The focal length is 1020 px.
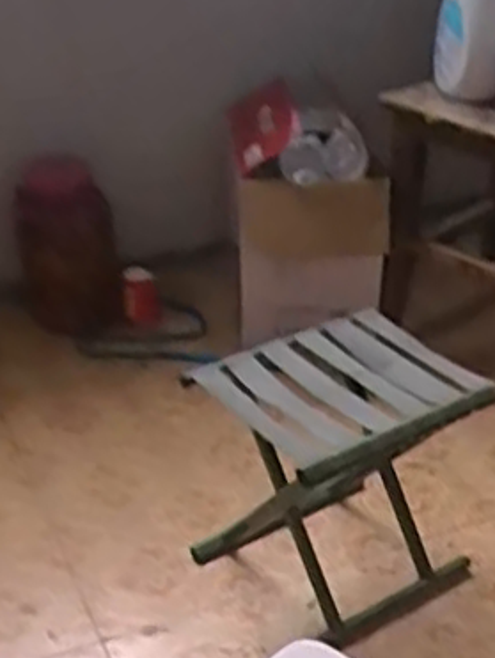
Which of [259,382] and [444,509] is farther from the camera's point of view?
[444,509]

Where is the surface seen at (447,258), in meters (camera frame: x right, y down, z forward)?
(0.349, -0.121, 1.786)

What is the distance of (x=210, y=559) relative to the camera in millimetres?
1380

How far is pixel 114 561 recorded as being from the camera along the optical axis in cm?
139.8

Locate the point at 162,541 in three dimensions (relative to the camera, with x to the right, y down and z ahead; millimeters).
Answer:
(-119, 298, 1416)

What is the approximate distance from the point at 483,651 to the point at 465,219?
0.906 meters

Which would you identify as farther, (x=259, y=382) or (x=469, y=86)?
(x=469, y=86)

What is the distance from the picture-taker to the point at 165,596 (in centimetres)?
131.1

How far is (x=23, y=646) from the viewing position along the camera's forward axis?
1251 millimetres

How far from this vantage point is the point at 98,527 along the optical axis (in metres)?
1.455

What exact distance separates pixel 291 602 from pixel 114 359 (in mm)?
714

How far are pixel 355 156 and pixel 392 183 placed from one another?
0.338 feet

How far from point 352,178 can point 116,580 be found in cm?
74.6

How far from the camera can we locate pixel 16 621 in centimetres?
128.3

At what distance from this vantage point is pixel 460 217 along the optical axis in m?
1.872

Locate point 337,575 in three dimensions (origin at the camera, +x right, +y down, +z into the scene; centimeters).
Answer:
(11.9, 32.5, 131.5)

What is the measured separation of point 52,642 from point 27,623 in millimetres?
47

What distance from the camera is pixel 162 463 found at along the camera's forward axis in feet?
5.031

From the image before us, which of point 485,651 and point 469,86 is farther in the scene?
point 469,86

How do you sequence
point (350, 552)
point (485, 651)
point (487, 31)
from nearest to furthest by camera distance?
point (485, 651) < point (350, 552) < point (487, 31)

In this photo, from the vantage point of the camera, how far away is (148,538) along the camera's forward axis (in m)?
1.430

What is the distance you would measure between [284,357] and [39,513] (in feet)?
1.582

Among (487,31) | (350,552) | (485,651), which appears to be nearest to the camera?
(485,651)
